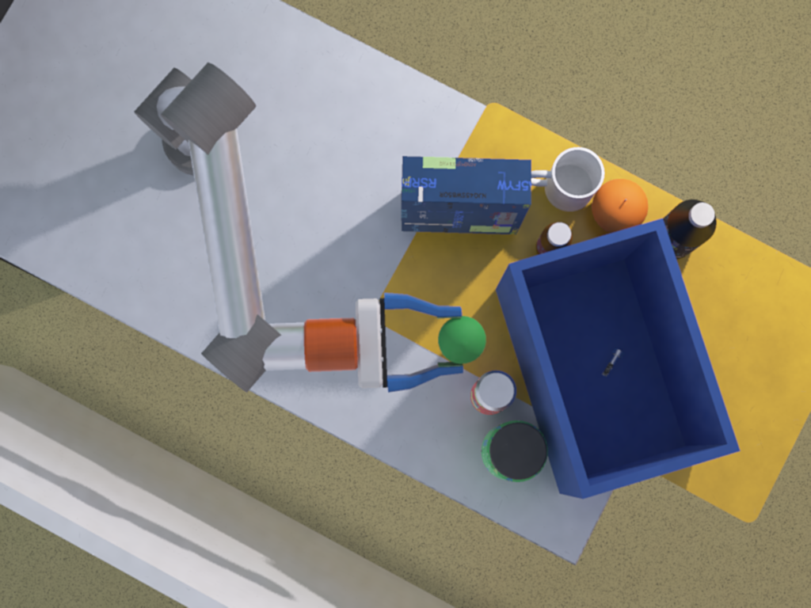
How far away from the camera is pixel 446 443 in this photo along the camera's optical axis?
165.3 centimetres

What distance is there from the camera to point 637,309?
1.67 m

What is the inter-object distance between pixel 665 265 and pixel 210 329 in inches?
25.13

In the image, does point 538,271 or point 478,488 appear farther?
point 478,488

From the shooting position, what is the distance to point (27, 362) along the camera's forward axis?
256.1 cm

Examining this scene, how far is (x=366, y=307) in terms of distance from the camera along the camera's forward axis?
1368 mm

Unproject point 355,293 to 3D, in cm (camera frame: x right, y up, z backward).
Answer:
(-7.1, 1.5, -168.1)

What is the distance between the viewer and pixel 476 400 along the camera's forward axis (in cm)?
155.6

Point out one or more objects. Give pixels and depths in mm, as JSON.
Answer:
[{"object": "ball", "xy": [462, 340], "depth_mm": 1367}, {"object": "box", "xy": [465, 195], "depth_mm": 1493}]

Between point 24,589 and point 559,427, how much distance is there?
4.979 ft

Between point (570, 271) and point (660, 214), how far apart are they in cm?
17.2

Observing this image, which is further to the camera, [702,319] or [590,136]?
[590,136]

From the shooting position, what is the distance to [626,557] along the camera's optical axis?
2.51 meters

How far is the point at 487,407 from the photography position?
1.53 metres

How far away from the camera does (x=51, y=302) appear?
8.459 ft

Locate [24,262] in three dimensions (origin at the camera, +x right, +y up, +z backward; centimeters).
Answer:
(-54.2, 5.9, -168.6)

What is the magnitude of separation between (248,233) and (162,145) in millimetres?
407

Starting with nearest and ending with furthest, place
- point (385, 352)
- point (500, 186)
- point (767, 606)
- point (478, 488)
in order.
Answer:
point (385, 352)
point (500, 186)
point (478, 488)
point (767, 606)
